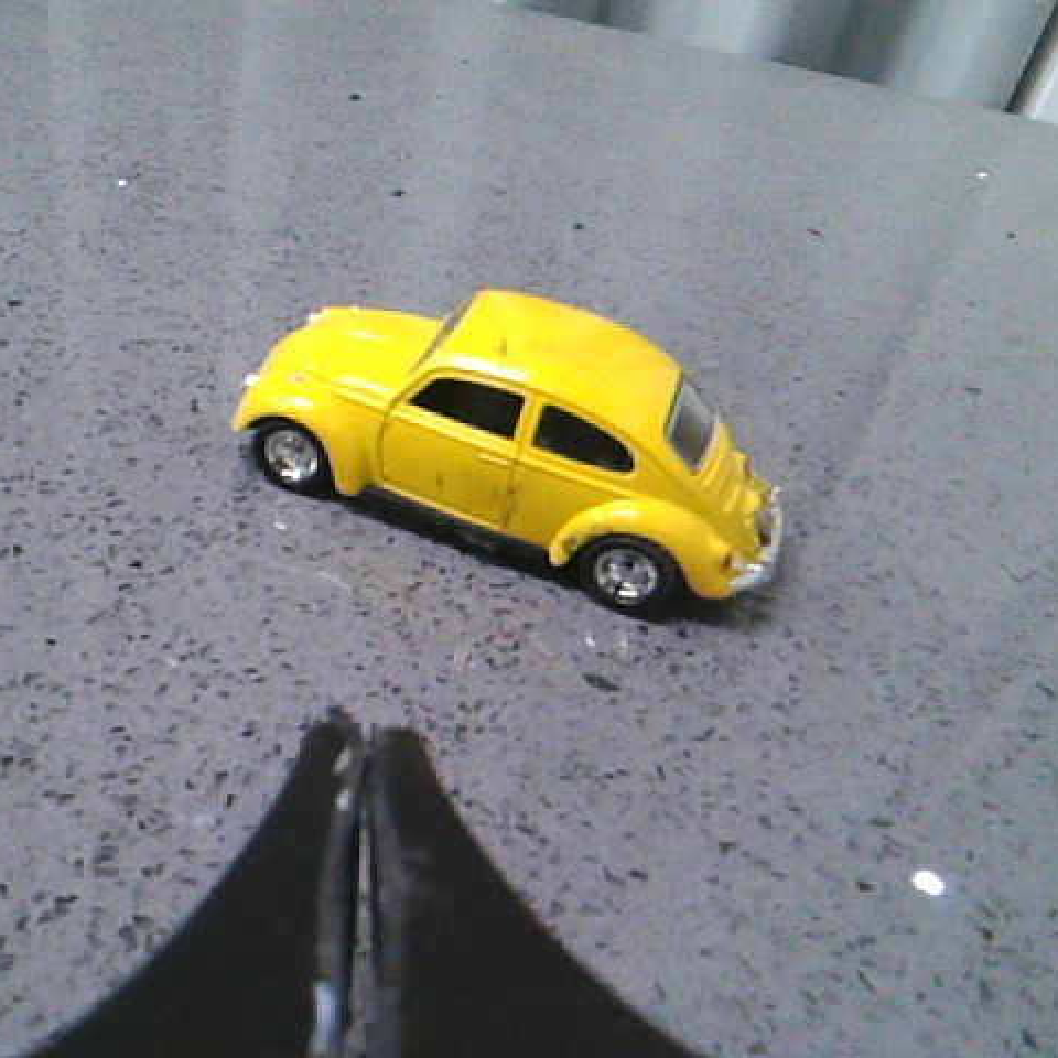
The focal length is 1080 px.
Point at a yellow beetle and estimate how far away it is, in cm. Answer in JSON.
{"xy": [521, 417], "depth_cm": 19.5}
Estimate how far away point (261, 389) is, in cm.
21.4
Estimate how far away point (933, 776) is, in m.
0.184
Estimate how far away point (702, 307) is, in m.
0.318
